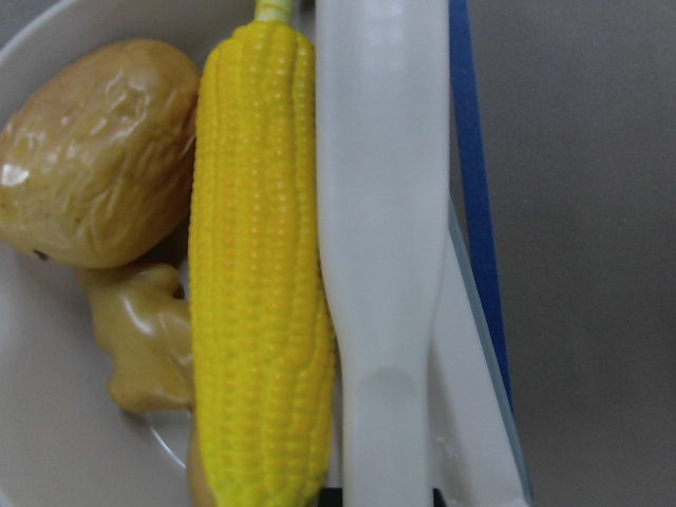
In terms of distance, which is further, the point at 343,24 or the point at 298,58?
the point at 298,58

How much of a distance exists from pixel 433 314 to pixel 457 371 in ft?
0.093

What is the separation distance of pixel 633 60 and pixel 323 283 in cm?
16.1

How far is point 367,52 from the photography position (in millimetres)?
119

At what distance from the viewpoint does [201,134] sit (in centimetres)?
16.0

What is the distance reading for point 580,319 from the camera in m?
0.195

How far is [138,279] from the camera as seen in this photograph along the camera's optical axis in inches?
7.33

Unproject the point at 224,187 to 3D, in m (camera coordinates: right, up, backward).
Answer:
(-0.035, 0.020, -0.149)

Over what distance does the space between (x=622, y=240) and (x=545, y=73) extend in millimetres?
75

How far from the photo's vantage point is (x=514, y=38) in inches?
8.11

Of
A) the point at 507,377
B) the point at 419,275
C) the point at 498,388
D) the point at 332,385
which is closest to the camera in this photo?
the point at 419,275

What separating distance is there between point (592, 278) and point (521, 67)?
92 mm

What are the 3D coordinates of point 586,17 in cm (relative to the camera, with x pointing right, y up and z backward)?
(10.1, 9.6, -19.9)

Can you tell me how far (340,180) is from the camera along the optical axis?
0.122 m

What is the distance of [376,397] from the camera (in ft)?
0.386

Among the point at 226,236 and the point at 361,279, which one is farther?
the point at 226,236

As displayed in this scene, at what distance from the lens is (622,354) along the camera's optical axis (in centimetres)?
19.1

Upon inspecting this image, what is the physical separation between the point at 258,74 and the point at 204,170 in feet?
0.113

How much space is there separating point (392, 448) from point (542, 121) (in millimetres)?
150

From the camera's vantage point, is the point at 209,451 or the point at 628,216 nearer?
the point at 209,451

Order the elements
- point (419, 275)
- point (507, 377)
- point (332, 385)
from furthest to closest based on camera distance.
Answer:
point (507, 377), point (332, 385), point (419, 275)

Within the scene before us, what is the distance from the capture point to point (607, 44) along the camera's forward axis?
0.196 metres

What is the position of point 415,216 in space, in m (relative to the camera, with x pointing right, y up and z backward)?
(0.018, 0.009, -0.118)
